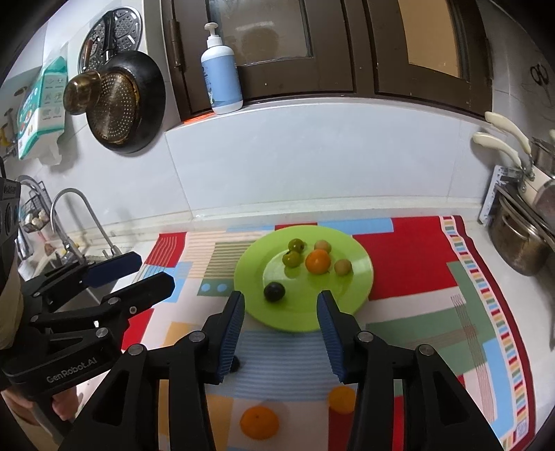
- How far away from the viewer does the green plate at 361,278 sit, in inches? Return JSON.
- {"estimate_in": 11.9}
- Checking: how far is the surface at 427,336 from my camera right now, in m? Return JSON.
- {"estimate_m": 0.220}
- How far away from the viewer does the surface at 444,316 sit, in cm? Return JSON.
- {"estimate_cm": 23.4}
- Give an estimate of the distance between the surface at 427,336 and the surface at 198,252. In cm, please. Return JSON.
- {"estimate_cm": 43.6}
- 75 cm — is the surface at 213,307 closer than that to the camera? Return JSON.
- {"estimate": true}
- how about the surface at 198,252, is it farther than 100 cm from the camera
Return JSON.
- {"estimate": false}
